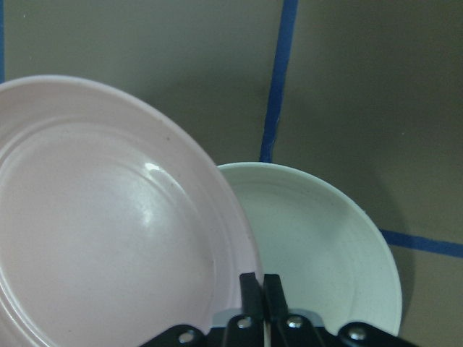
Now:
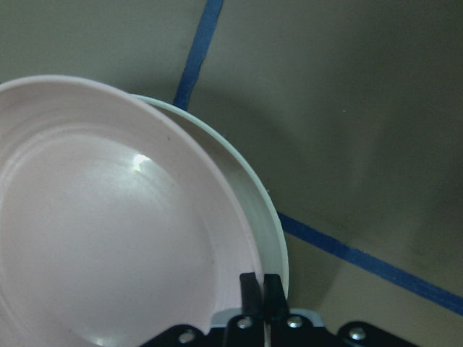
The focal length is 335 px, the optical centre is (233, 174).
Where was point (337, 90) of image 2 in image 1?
[393, 120]
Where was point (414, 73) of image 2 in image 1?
[451, 93]
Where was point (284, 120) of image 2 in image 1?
[356, 152]
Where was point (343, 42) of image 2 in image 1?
[388, 83]
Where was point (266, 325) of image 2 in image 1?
on the gripper
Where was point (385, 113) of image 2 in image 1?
[436, 128]
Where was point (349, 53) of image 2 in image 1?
[395, 90]
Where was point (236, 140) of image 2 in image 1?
[319, 177]
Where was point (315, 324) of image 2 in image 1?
on the gripper
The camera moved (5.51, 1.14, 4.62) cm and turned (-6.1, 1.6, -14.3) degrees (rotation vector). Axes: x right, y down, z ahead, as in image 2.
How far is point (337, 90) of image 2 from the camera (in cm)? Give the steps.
Same point in image 1: (393, 120)
Lens distortion: small
Corrected for the turn = (393, 120) rotated by (6.1, -1.6, 14.3) degrees = (397, 125)
Disparity in x = 397 - 337 = 60 px
Pixels from centre = 397 - 233 = 164 px
Depth = (focal length * move right - pixels from centre * move ahead) / disparity = (335 * 5.51 - 164 * 4.62) / 60 = (1845.85 - 757.68) / 60 = 1088.17 / 60 = 18.1 cm
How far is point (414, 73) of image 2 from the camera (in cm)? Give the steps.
Same point in image 1: (451, 93)
Lens distortion: small
Corrected for the turn = (451, 93) rotated by (6.1, -1.6, 14.3) degrees = (460, 113)
Disparity in x = 460 - 414 = 46 px
Pixels from centre = 460 - 233 = 227 px
Depth = (focal length * move right - pixels from centre * move ahead) / disparity = (335 * 5.51 - 227 * 4.62) / 46 = (1845.85 - 1048.74) / 46 = 797.11 / 46 = 17.3 cm
